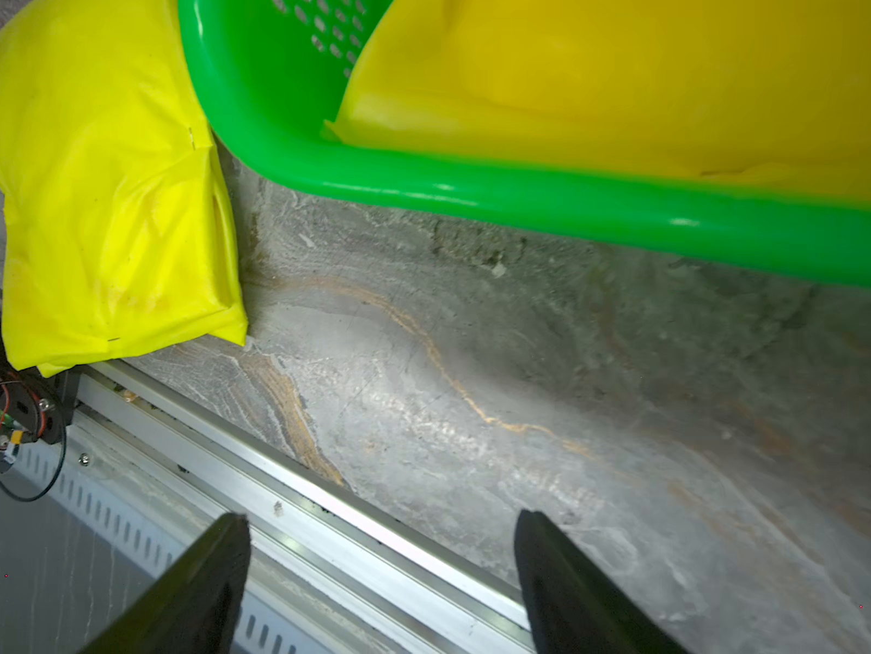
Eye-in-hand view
For the fingers to point right at the yellow sheet at x=81, y=116, the wrist-cam view says move up.
The vertical component of the bright green perforated plastic basket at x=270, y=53's offset from the gripper axis, in the wrist image, is 112 mm up.
Projected onto the approach axis, the distance from the fingertips to the yellow sheet at x=81, y=116 comes to 184 mm.
To be in line with the yellow sheet at x=81, y=116, the fingertips should slide 188 mm left.
The lateral correction needed for the bright green perforated plastic basket is to the left.
